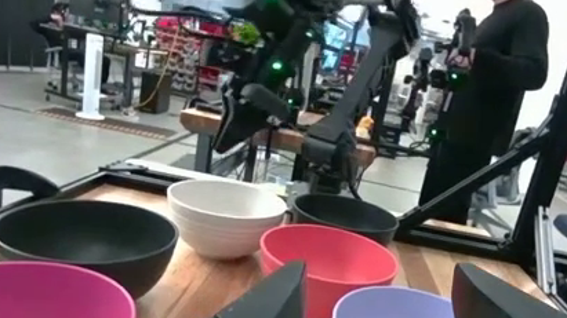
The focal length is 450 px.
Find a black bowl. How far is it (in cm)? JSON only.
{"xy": [109, 237], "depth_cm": 47.6}
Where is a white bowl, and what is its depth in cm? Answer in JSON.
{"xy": [253, 201], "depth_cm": 64.8}
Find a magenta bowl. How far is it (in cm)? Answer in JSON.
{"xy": [7, 314], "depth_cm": 30.6}
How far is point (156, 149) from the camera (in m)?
3.54
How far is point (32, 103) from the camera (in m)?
4.62
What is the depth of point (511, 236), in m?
0.81
